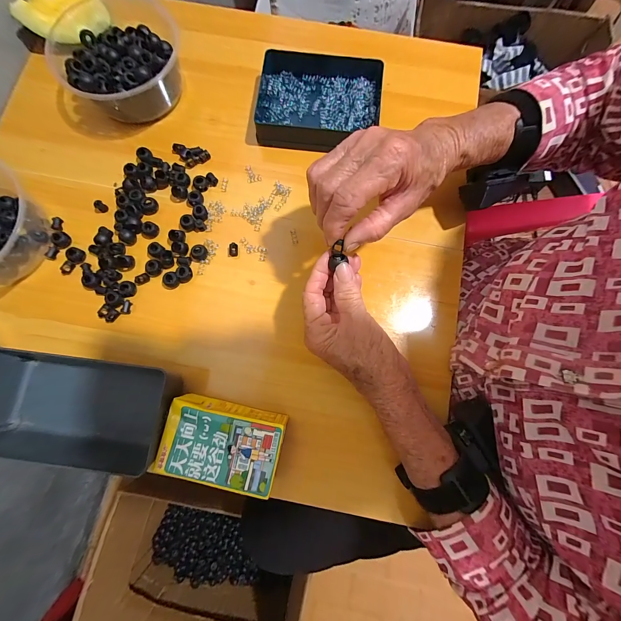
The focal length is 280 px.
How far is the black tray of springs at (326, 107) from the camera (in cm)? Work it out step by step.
Edges: (255, 102), (381, 102)
Actual size ~ 15.4 cm
Apparent size = 381 - 255 = 126 px
Depth = focal length * actual size / apparent size = 280 * 15.4 / 126 = 34.2 cm
